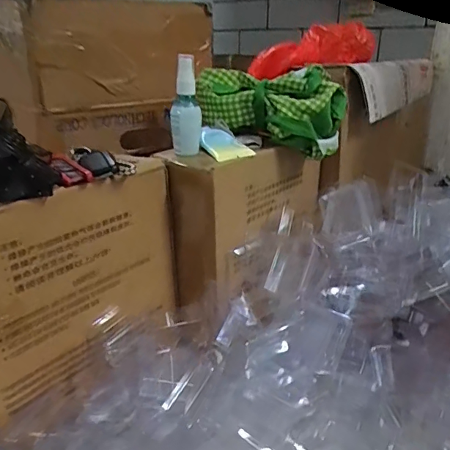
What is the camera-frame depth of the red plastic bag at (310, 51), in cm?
76.3
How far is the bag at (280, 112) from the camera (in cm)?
67.3
